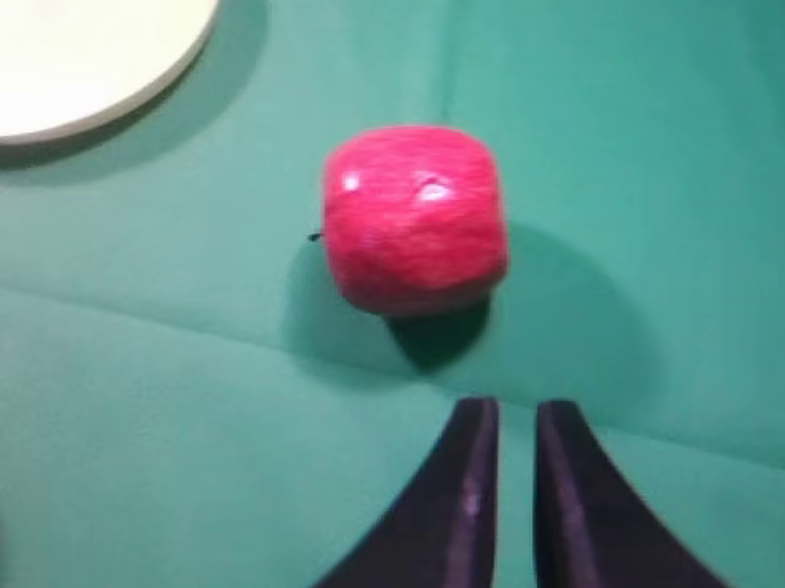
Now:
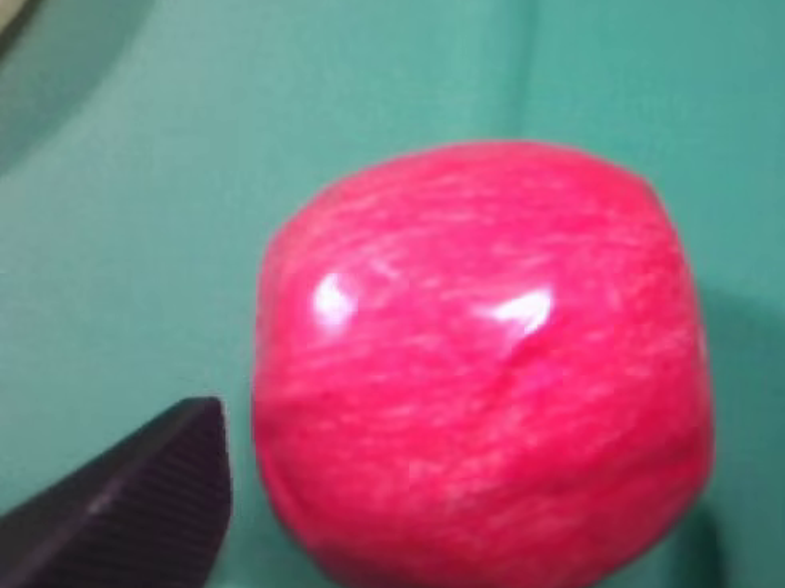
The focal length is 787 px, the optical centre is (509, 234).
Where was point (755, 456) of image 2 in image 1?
[545, 304]
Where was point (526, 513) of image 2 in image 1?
[424, 238]
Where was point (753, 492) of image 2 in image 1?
[542, 321]
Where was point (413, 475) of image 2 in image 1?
[384, 217]
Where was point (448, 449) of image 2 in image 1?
[398, 210]
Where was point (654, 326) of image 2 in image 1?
[478, 181]
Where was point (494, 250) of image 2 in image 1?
[420, 148]
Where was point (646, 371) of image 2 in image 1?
[473, 196]
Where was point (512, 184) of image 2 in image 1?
[429, 130]
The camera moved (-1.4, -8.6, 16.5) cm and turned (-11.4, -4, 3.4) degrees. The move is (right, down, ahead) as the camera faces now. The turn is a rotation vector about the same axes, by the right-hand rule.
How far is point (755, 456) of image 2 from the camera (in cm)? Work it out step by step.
Same point in image 1: (545, 304)
Lens distortion: small
With the camera's turn undone = (545, 304) rotated by (11.4, 4, -3.4) degrees = (600, 143)
Disparity in y = 143 - 456 = -313 px
Pixels from centre = 143 - 234 = -91 px
Depth = (focal length * move down - pixels from centre * move ahead) / disparity = (787 * (-8.6) - (-91) * 16.5) / (-313) = (-6768.2 - (-1501.5)) / (-313) = -5266.7 / (-313) = 16.8 cm
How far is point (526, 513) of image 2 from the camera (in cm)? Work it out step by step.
Same point in image 1: (424, 238)
Lens distortion: small
With the camera's turn undone = (424, 238) rotated by (11.4, 4, -3.4) degrees = (474, 83)
Disparity in y = 83 - 513 = -430 px
Pixels from centre = 83 - 234 = -151 px
Depth = (focal length * move down - pixels from centre * move ahead) / disparity = (787 * (-8.6) - (-151) * 16.5) / (-430) = (-6768.2 - (-2491.5)) / (-430) = -4276.7 / (-430) = 9.9 cm
